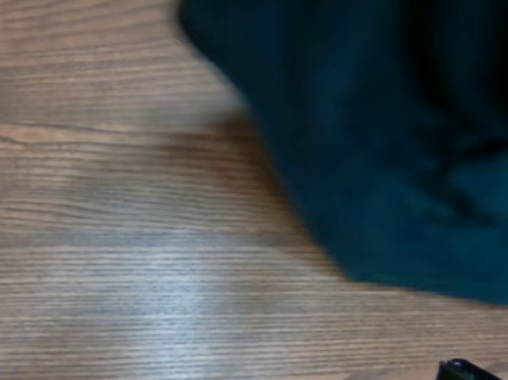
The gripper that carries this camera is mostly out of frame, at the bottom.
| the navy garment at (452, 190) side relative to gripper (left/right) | right |
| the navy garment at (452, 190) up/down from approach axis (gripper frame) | down by 60 millimetres |
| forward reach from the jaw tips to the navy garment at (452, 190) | 232 millimetres |
